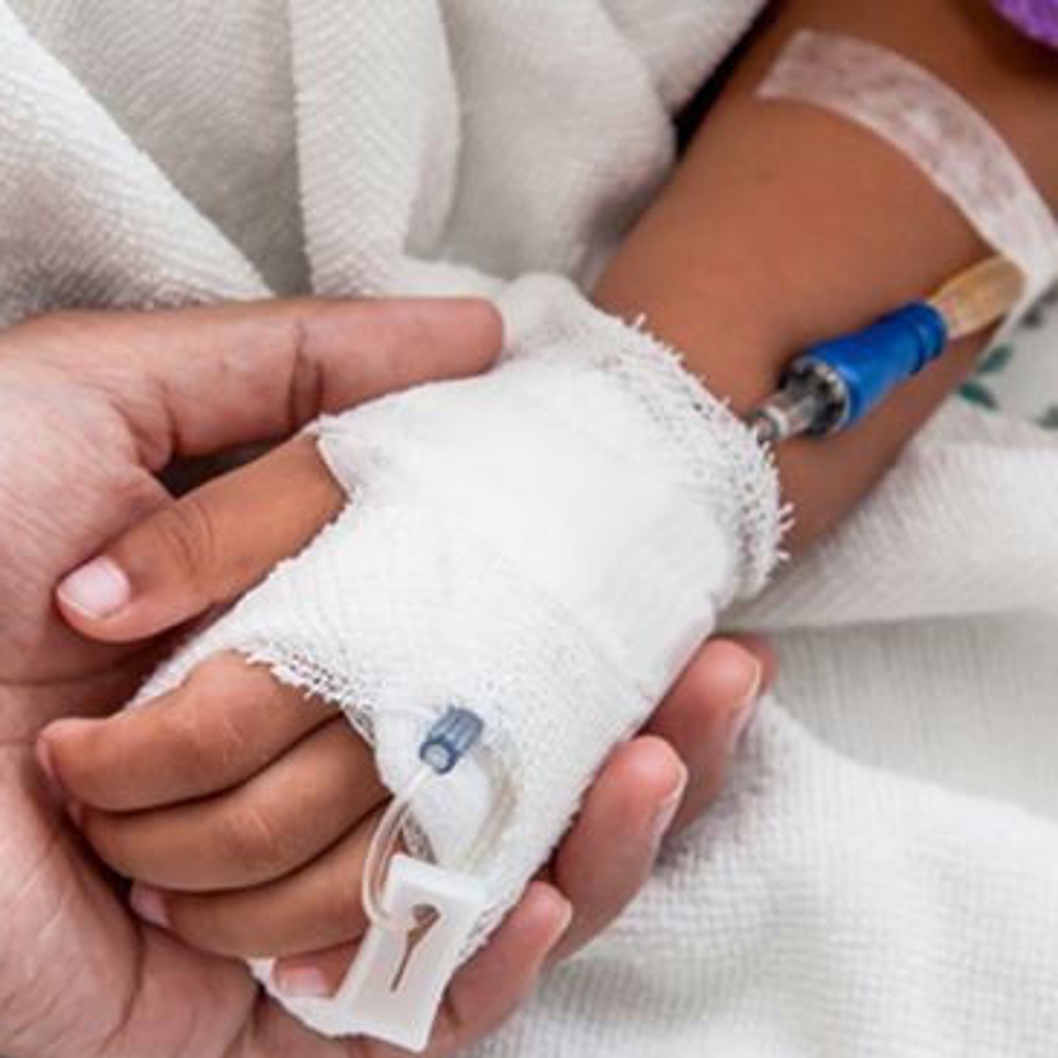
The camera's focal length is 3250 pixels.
> What's the white gauze bandage at (514, 578)'s width?
Options: 63 millimeters | 113 millimeters | 204 millimeters | 369 millimeters
63 millimeters
> What does the blue plastic fitting at (873, 360) measure across (mm)?
10 millimeters
> Tell me: the white plastic clip or the medical tape, which is nearer the camera?
Options: the white plastic clip | the medical tape
the white plastic clip
> Estimate the actual length of the white plastic clip.
Options: 27 millimeters | 15 millimeters | 8 millimeters | 50 millimeters
27 millimeters
> Estimate how far the white plastic clip at (404, 957) lies from the white gauze bandage at (514, 578) in the physical scene.
Options: 15 millimeters | 57 millimeters | 29 millimeters
57 millimeters
> Quick question, how long is the white gauze bandage at (514, 578)?
Options: 228 millimeters | 110 millimeters
110 millimeters
